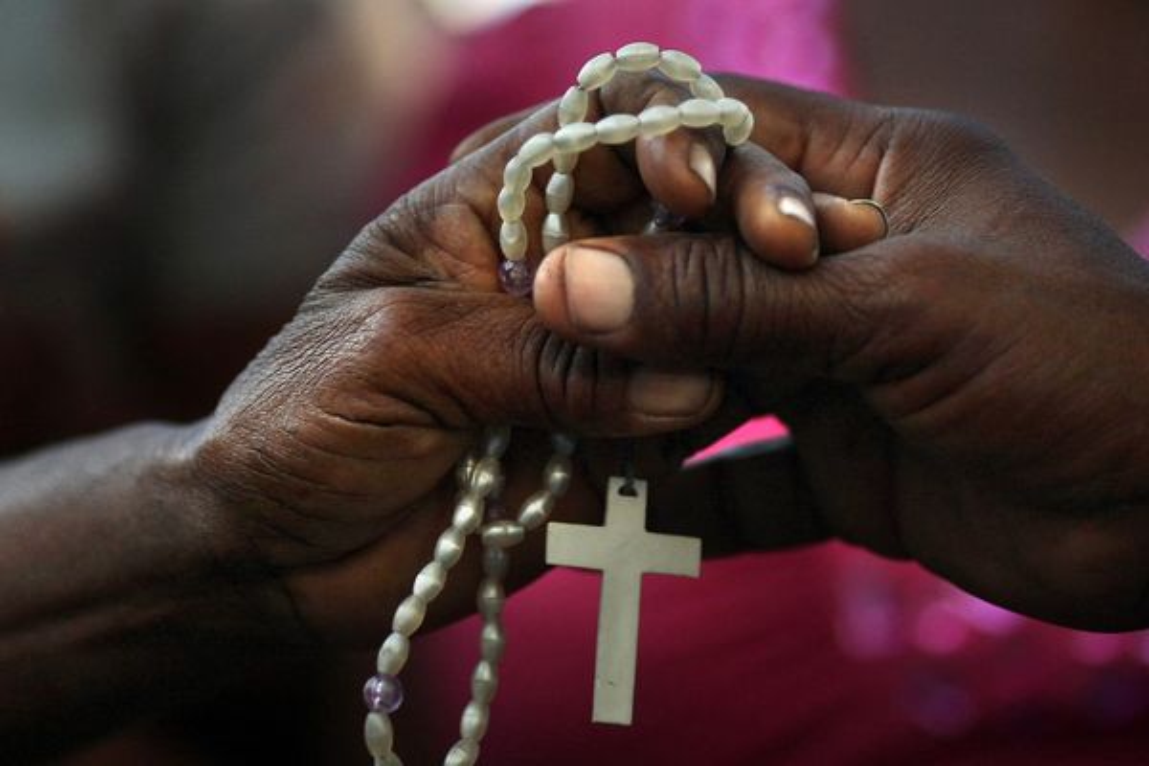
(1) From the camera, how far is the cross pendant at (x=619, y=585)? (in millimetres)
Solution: Its depth is about 367 millimetres.
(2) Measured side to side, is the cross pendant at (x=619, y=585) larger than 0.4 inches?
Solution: yes
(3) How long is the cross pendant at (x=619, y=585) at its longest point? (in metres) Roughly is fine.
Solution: About 0.04 metres, I think.
